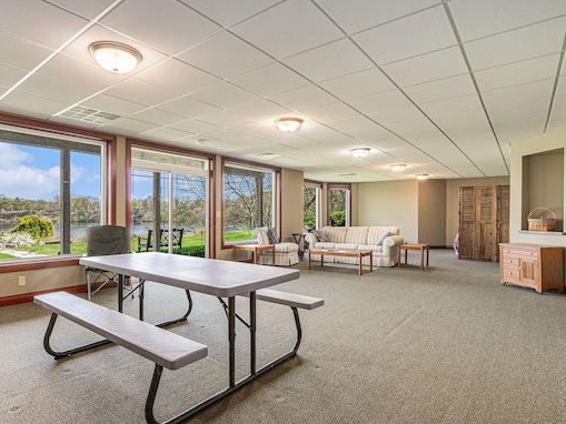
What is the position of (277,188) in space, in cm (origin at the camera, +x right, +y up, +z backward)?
(-17, 63, -897)

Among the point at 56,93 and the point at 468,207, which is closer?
the point at 56,93

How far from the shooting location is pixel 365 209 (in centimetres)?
1288

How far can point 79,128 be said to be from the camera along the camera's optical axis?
489 cm

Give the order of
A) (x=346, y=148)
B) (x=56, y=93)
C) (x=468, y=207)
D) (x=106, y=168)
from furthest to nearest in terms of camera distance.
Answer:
1. (x=468, y=207)
2. (x=346, y=148)
3. (x=106, y=168)
4. (x=56, y=93)

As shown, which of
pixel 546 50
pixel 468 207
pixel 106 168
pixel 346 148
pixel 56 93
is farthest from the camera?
pixel 468 207

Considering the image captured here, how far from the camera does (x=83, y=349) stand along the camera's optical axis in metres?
2.79

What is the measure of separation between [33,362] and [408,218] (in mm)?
11362

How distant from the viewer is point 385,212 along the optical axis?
12451 mm

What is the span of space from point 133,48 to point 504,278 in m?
6.30

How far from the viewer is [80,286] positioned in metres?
4.84

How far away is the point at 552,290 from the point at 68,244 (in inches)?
292

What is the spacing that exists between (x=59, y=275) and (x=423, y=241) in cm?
1064

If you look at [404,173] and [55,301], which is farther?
[404,173]

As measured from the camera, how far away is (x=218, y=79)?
317cm

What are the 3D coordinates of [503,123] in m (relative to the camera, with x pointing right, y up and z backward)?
(3.02, 1.22, -4.87)

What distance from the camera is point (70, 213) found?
496 cm

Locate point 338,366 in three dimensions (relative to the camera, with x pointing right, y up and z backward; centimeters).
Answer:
(42, -119, -262)

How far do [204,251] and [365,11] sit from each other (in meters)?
5.67

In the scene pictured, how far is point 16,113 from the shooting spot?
13.8 ft

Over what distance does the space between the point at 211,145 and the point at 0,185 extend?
10.7ft

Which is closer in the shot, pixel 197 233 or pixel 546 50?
pixel 546 50

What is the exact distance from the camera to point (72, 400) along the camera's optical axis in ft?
6.73
